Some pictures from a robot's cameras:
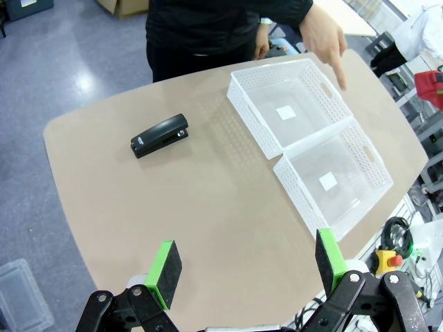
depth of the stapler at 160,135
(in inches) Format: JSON {"answer_in": 18.1}
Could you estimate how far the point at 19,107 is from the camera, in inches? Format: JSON {"answer_in": 50.6}
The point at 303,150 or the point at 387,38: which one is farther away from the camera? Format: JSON {"answer": "point at 387,38"}
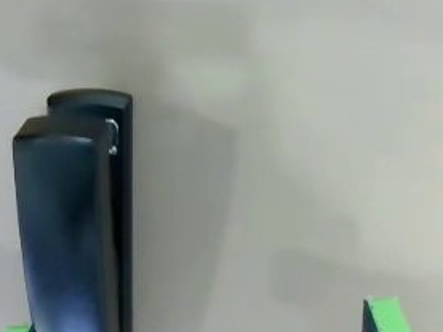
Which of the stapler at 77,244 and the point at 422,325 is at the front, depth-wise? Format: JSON {"answer": "stapler at 77,244"}
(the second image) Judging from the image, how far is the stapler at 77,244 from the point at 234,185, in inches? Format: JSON {"answer_in": 2.8}
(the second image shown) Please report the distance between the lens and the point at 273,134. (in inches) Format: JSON {"answer_in": 8.8}
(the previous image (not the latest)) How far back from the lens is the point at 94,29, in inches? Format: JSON {"answer_in": 67.8}
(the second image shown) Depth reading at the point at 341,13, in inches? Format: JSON {"answer_in": 8.4}
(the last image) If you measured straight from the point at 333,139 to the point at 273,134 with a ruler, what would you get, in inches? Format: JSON {"answer_in": 0.9}
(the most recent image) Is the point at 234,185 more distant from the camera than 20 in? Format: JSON {"answer": false}
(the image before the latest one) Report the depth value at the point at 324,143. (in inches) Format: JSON {"answer_in": 25.1}
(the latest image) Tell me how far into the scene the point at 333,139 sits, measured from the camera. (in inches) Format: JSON {"answer_in": 8.8}
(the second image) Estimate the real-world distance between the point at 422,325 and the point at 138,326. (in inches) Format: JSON {"answer_in": 4.9}
